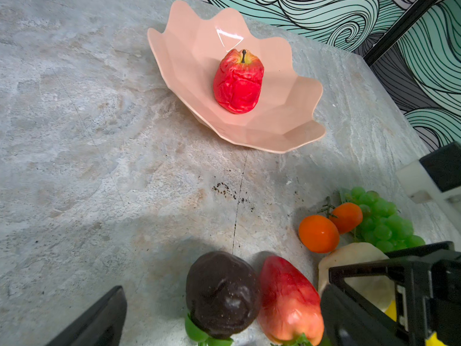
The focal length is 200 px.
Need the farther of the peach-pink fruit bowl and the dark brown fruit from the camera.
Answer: the peach-pink fruit bowl
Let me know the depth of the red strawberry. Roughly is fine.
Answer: 17cm
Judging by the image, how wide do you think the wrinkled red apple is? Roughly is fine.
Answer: 6cm
